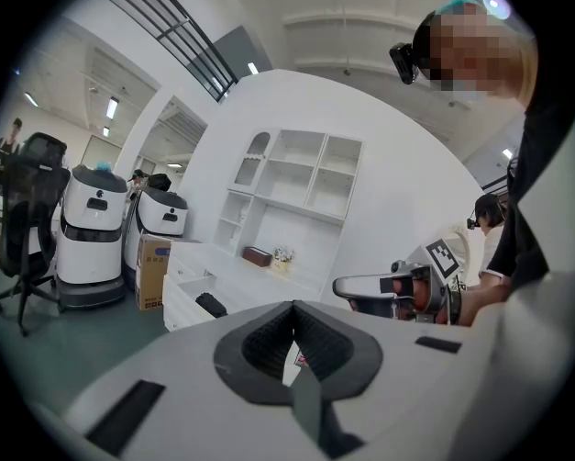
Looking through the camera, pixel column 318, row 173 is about 37.6 in away.
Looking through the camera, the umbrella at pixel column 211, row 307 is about 18.5 in away.
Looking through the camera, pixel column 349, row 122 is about 45.2 in away.
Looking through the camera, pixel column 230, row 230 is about 51.7 in away.
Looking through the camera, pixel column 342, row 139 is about 35.9 in away.
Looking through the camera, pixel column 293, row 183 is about 47.9 in away.
